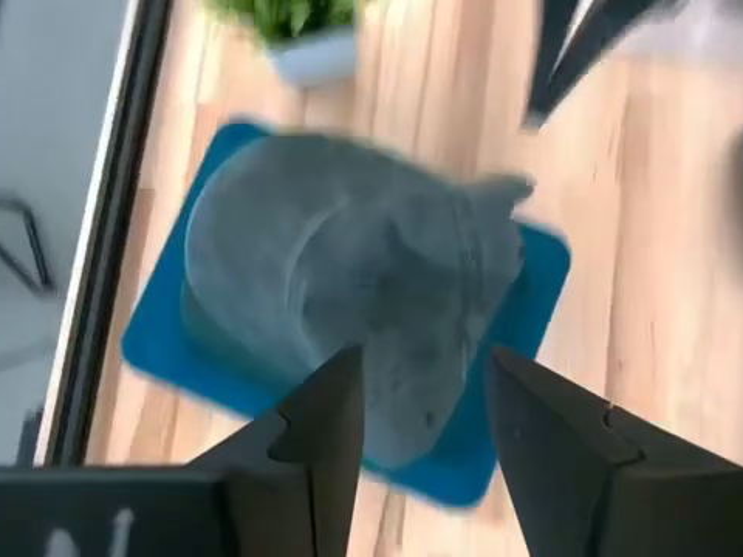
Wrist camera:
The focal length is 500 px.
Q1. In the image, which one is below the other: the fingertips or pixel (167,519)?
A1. Pixel (167,519)

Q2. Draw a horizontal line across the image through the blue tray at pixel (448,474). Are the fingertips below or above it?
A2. Above

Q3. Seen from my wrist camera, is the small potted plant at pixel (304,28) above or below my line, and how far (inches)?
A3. Up by 4.0 inches

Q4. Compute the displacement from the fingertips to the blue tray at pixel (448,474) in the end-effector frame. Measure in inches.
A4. Right by 1.2 inches, down by 6.4 inches, forward by 6.1 inches

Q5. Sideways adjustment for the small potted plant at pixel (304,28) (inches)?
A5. Left by 2.5 inches

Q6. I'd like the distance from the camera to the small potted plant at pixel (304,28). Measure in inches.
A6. Roughly 13.1 inches

